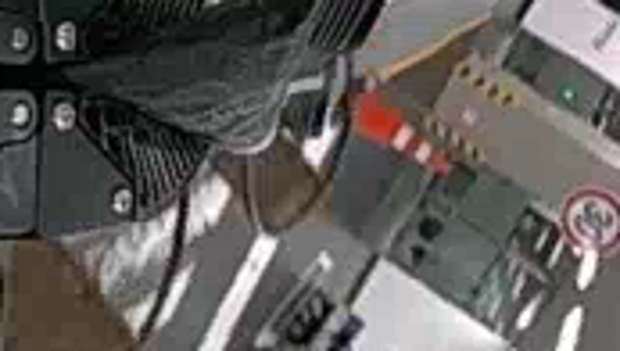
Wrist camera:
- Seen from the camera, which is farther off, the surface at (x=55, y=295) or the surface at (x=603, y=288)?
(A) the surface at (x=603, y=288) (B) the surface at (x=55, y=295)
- A
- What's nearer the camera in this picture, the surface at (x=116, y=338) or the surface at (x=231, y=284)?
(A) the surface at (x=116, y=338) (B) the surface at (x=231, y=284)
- A
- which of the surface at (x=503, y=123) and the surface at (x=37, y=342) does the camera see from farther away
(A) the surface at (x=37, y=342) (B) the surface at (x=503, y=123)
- B
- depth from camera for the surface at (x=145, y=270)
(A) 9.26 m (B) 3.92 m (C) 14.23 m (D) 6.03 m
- B
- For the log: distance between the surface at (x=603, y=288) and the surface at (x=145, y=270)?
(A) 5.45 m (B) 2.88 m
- A
